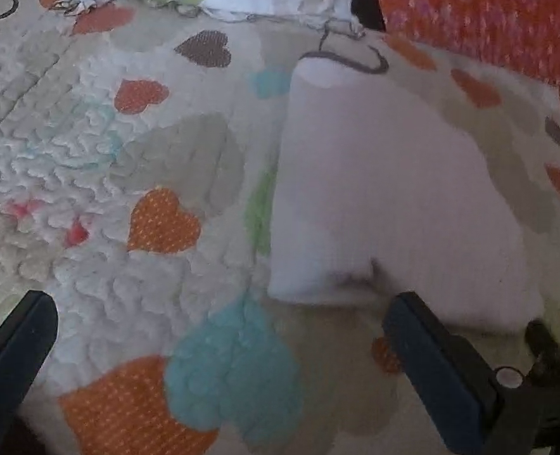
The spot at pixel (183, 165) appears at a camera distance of 317 millimeters.
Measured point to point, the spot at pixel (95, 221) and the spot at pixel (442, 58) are 556 millimeters apart.
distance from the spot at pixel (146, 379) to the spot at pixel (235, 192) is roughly 160 millimeters
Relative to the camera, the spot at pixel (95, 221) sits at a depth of 263 millimeters.
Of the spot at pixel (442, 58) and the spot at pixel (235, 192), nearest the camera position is the spot at pixel (235, 192).
